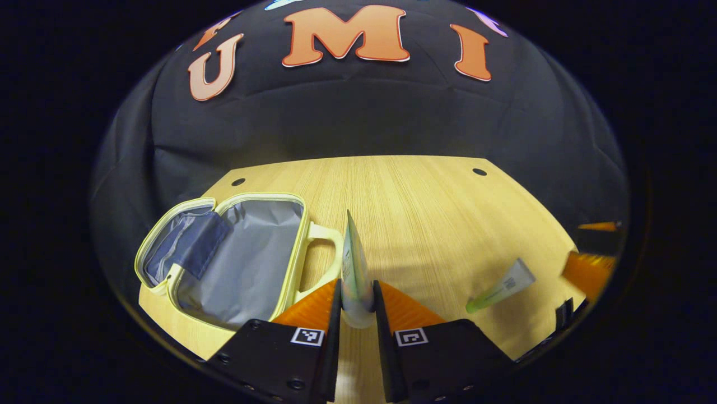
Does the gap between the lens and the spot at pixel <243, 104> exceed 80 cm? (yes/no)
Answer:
No.
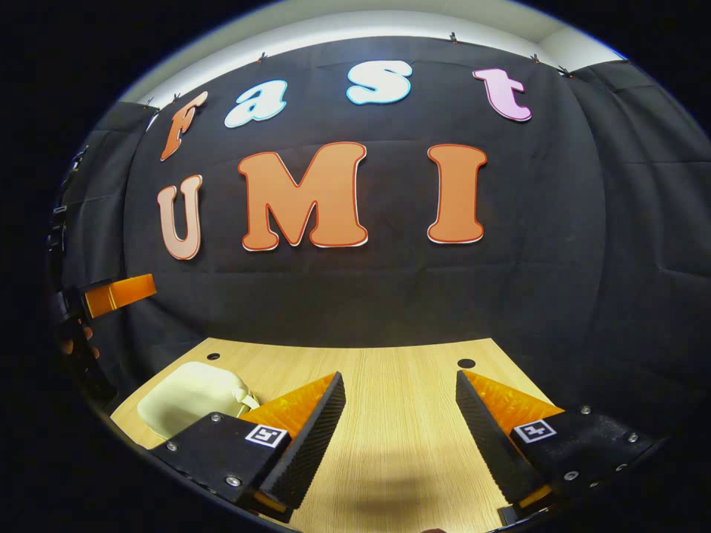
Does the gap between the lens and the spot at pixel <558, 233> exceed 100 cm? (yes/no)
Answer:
No.
